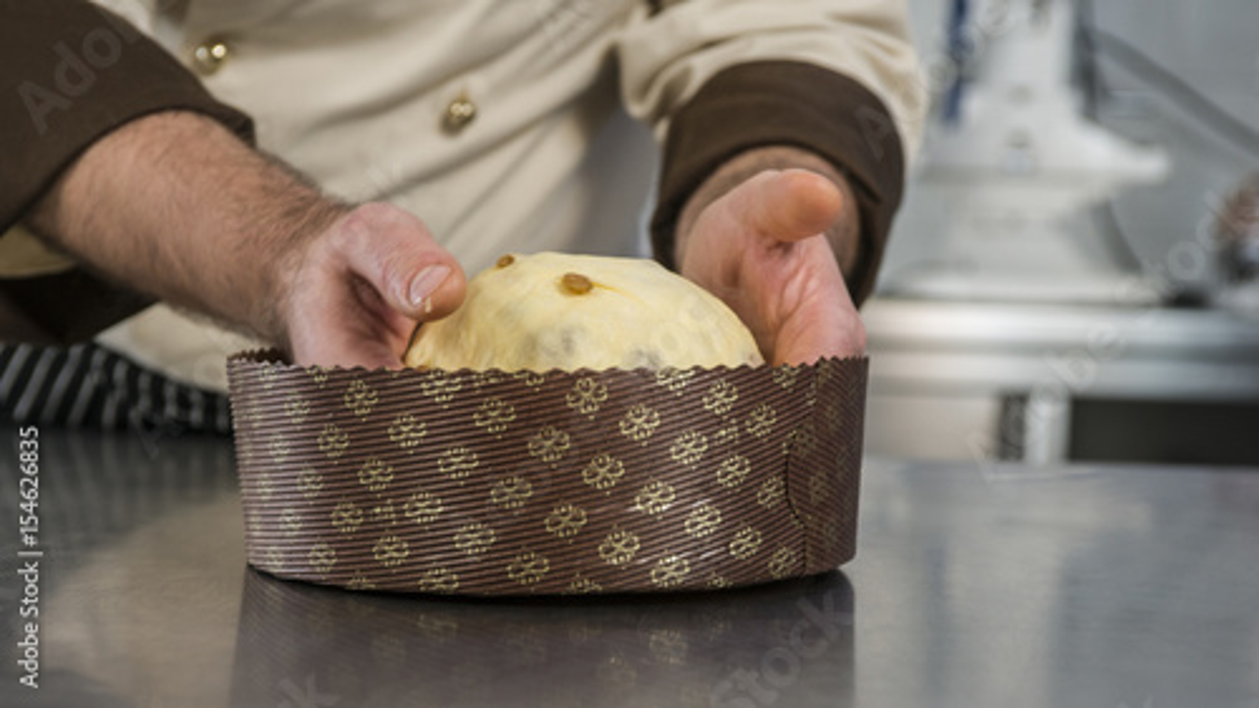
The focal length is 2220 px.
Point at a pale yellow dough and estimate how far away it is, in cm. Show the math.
Position in the image: (582, 318)
Edge pixels: (421, 326), (739, 321)
Size in the image = sqrt((739 - 421)^2 + (326 - 321)^2) = 318 px
True size: about 12.0 cm
Distance = focal length * true size / size in the image = 2220 * 12.0 / 318 = 83.8 cm
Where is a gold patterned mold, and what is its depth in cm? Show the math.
Position in the image: (547, 474)
Edge pixels: (240, 474), (854, 474)
Size in the image = 854 - 240 = 614 px
True size: about 21.4 cm
Distance = focal length * true size / size in the image = 2220 * 21.4 / 614 = 77.4 cm
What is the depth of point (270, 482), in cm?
80.8
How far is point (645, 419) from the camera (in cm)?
76.0
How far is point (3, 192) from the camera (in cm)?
101.3
